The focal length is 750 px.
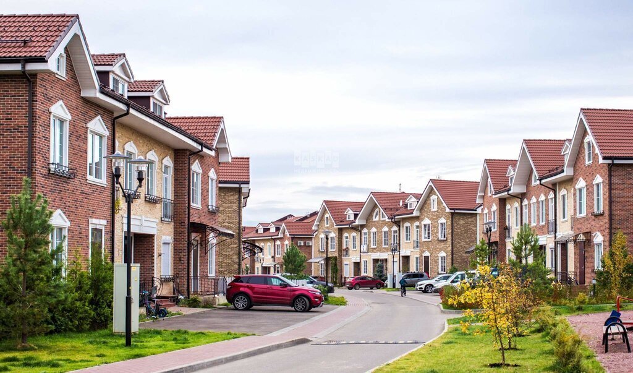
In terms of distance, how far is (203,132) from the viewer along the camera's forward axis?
3591 centimetres

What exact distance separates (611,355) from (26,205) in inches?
486

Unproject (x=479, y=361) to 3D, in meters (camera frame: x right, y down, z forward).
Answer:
(3.10, 3.33, 14.30)

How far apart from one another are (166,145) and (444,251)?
3738 cm

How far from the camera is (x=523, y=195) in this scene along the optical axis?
50.6 m

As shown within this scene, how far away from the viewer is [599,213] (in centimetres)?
3744

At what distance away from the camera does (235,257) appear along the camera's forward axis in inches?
1836

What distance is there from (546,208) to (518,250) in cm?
851

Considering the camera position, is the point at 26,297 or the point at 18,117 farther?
the point at 18,117

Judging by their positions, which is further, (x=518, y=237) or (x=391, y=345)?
(x=518, y=237)

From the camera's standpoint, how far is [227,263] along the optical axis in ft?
153

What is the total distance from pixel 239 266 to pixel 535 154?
64.6 feet

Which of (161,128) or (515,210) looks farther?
(515,210)

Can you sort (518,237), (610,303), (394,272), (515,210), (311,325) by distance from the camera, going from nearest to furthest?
1. (311,325)
2. (610,303)
3. (518,237)
4. (515,210)
5. (394,272)

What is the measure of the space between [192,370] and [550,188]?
35454 mm

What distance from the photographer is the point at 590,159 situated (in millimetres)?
38938

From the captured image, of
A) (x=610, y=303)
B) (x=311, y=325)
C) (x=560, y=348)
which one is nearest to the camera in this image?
(x=560, y=348)

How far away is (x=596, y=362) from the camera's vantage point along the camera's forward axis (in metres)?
12.8

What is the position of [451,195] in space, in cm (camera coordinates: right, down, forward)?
(1167, 75, 6500)

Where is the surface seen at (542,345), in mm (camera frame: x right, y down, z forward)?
(4870, 3424, 16219)

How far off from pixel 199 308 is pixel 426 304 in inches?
542

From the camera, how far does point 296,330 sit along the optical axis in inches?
902

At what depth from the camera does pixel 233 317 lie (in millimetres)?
27531
